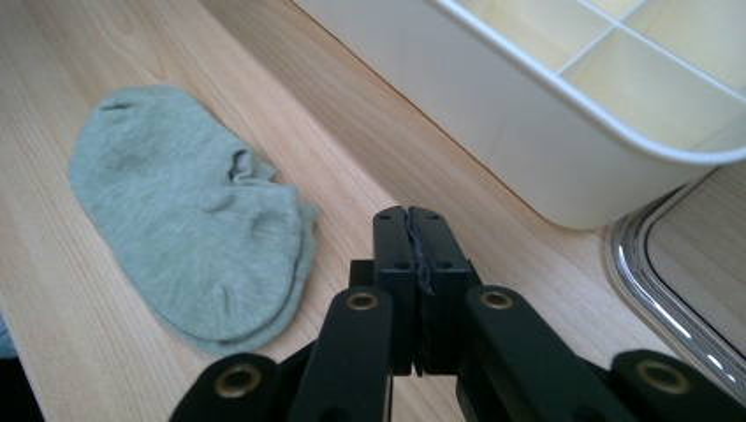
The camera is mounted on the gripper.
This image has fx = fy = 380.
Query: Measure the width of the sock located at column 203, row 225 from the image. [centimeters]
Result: About 8.0 centimeters.
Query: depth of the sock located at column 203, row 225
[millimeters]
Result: Roughly 178 millimeters from the viewpoint.
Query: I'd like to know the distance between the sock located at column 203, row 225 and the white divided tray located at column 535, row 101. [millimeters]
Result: My estimate is 149 millimeters.
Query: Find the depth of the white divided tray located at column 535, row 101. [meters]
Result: The camera is 0.120 meters from the white divided tray located at column 535, row 101.
